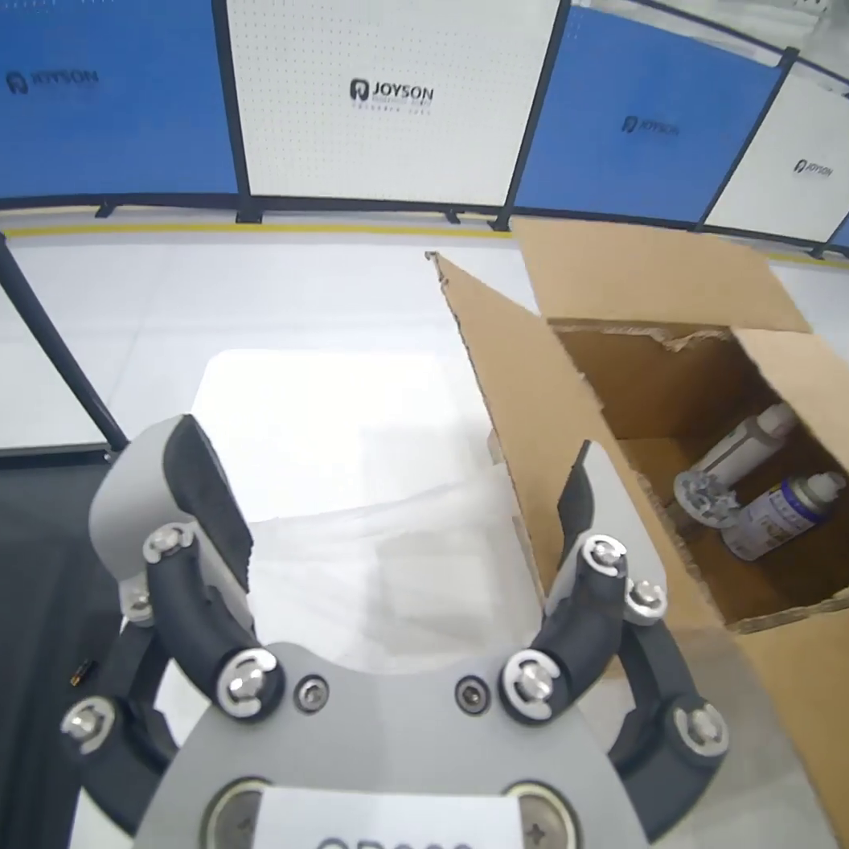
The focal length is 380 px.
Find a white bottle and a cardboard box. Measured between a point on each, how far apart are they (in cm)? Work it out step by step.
White bottle: at (760, 434), depth ≈ 33.2 cm
Cardboard box: at (660, 337), depth ≈ 33.8 cm
Gap across the image ≈ 12.9 cm
Depth gap = 33.8 - 33.2 = 0.6 cm
Straight-line distance = sqrt(gap across the image^2 + depth gap^2) = sqrt(12.9^2 + 0.6^2) = 12.9 cm
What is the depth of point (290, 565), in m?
0.32
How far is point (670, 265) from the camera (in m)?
0.35
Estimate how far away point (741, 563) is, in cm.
34.5
